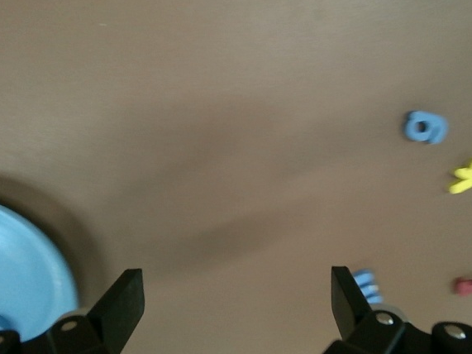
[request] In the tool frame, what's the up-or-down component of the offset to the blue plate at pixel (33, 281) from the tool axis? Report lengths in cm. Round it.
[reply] 6 centimeters down.
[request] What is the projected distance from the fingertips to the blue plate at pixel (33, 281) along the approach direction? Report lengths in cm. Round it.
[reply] 11 centimeters along the approach axis.
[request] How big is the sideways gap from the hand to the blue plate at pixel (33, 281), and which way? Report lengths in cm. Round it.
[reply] My estimate is 18 centimeters to the left.
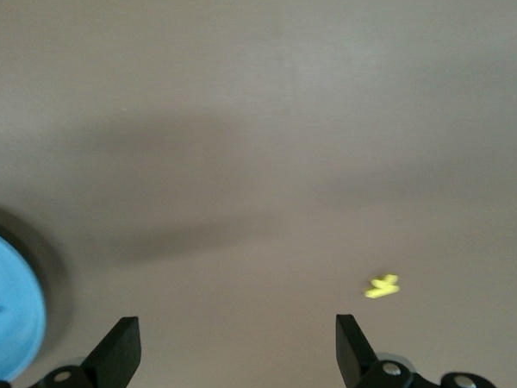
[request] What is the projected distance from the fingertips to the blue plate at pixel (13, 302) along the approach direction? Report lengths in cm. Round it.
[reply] 16 centimeters along the approach axis.
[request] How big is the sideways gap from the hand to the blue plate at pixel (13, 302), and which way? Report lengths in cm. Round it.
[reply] My estimate is 23 centimeters to the left.
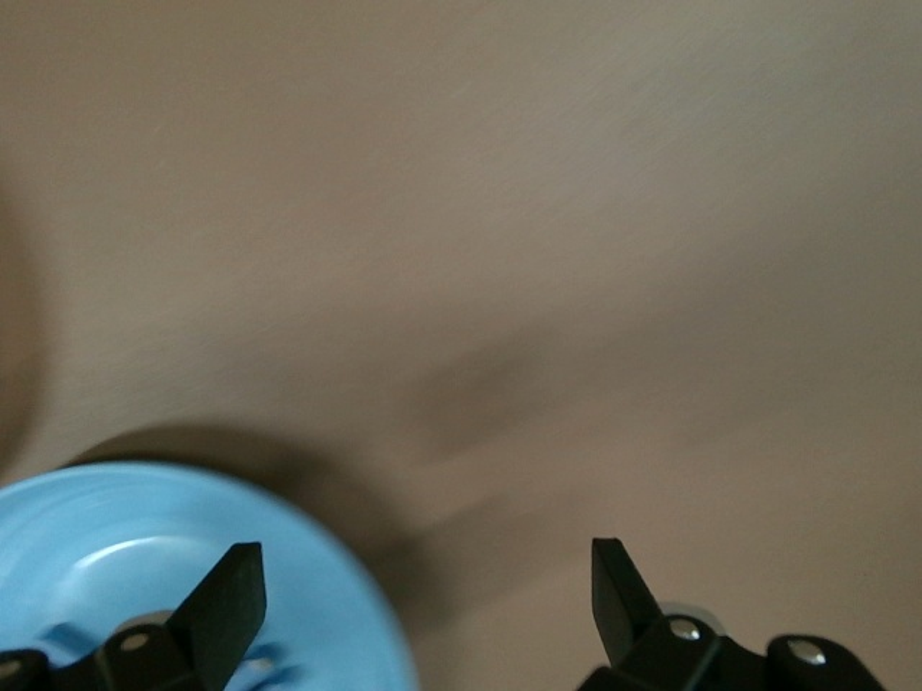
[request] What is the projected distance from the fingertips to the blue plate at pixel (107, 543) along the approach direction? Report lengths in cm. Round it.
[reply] 5 centimeters along the approach axis.
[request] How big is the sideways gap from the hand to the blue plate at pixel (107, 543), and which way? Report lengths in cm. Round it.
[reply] My estimate is 13 centimeters to the left.
